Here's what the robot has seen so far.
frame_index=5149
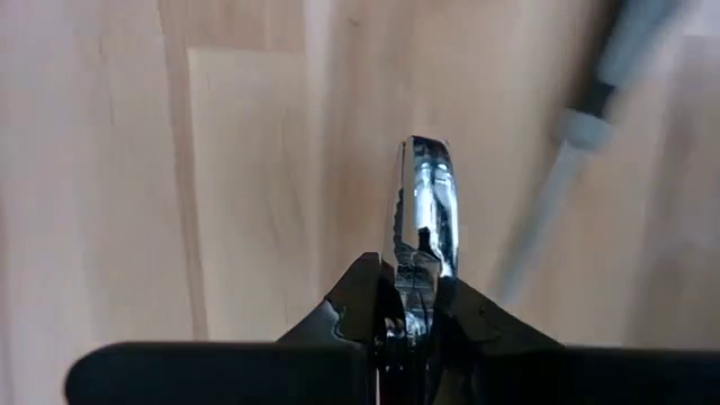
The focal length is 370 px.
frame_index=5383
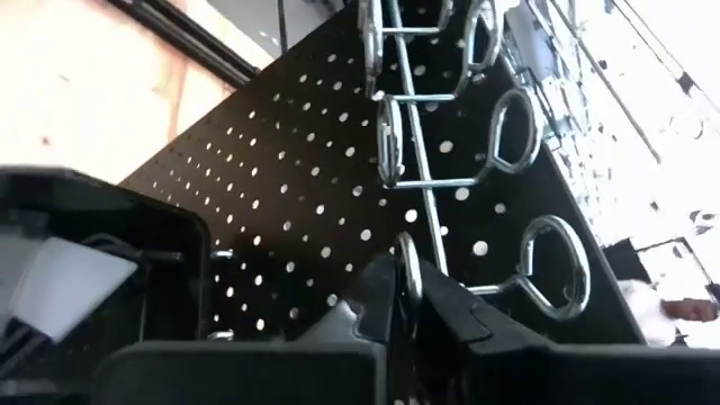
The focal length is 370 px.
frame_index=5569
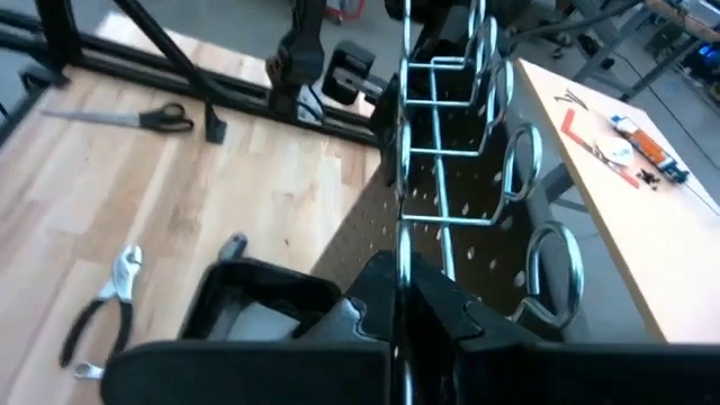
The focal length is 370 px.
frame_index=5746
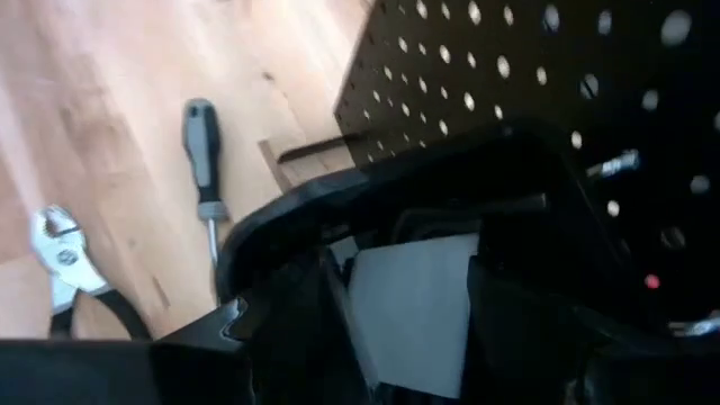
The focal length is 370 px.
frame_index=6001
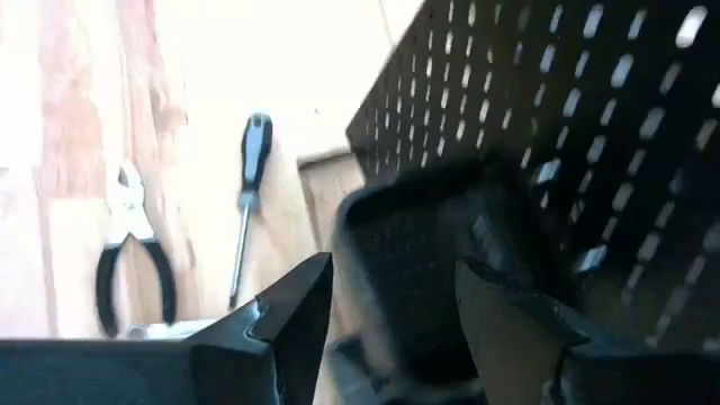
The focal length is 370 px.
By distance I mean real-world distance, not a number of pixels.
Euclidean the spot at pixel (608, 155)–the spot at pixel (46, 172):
41.9 cm
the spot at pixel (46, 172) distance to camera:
31.5 cm
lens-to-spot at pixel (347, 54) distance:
46.9 cm
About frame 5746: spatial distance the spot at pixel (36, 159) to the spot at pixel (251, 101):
17.6 cm
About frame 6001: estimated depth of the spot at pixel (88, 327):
29.2 cm
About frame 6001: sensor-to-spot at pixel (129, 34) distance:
37.9 cm
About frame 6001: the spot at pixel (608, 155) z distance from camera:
16.4 cm
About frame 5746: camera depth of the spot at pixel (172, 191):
30.3 cm
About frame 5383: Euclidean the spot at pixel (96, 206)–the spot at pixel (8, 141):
27.6 cm
